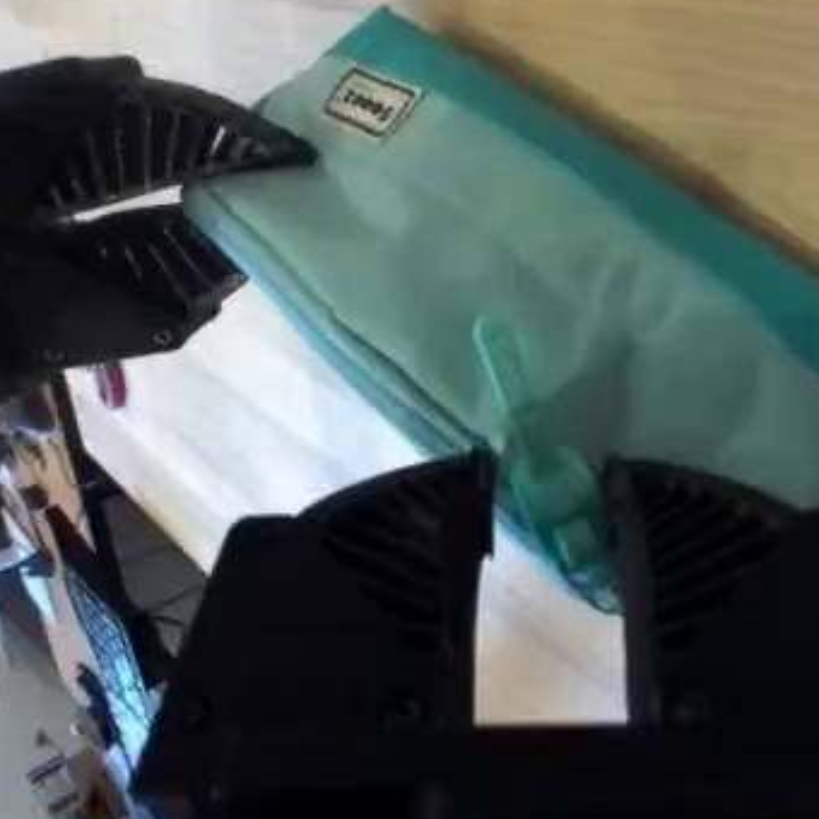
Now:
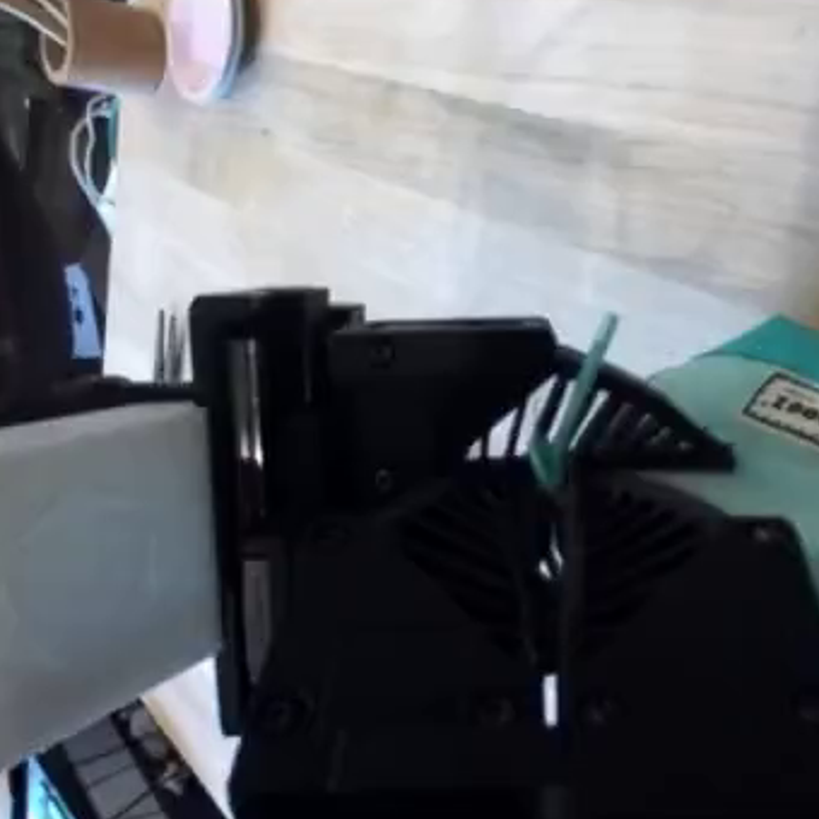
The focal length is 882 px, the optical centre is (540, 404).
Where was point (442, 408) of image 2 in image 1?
[19, 137]
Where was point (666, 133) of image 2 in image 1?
out of view
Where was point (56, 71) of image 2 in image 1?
out of view
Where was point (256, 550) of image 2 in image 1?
out of view
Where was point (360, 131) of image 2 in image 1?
out of view
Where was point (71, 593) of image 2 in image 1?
out of view
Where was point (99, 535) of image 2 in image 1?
out of view
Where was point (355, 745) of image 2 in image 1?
on the gripper
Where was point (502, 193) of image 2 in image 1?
out of view
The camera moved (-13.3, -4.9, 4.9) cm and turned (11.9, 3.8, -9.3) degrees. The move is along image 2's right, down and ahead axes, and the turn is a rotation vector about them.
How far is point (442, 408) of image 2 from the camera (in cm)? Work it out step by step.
Match in image 1: (19, 137)
Lens distortion: small
With the camera's turn undone = (19, 137) rotated by (-11.9, -3.8, 9.3) degrees = (1, 237)
Parallax in x = 1 − 442 = -441 px
Pixels from centre = 1 − 540 = -539 px
Depth = (focal length × move right − pixels from centre × move ahead) ÷ parallax = (882 × (-13.3) − (-539) × 4.9) ÷ (-441) = (-11730.6 − (-2641.1)) ÷ (-441) = -9089.5 ÷ (-441) = 20.6 cm
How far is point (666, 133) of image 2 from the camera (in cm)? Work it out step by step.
Match in image 1: out of view, so can't triangulate
Estimated depth ≈ 31.9 cm
